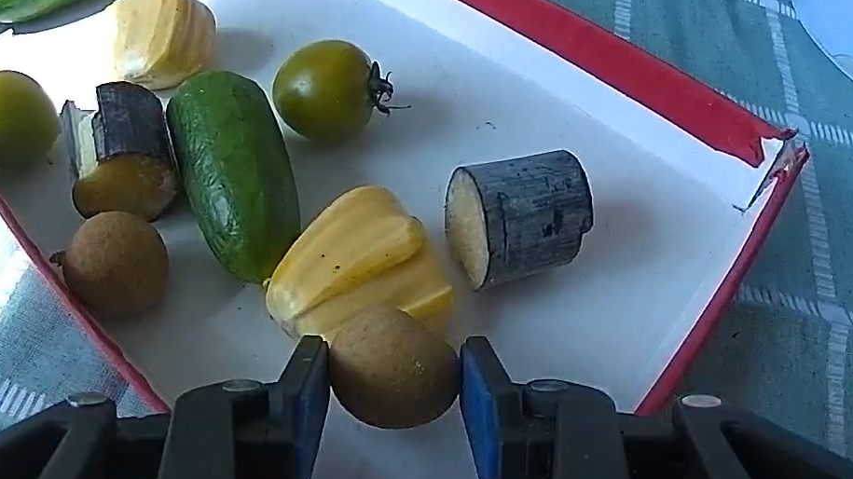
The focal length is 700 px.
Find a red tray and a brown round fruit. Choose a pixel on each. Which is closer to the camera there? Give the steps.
Red tray: pixel (550, 19), depth ≈ 25.4 cm
Brown round fruit: pixel (393, 365), depth ≈ 13.2 cm
Comparison: 13.2 < 25.4
Closer to the camera: brown round fruit
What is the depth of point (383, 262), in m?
0.182
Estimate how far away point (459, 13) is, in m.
0.278
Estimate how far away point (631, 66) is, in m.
0.240
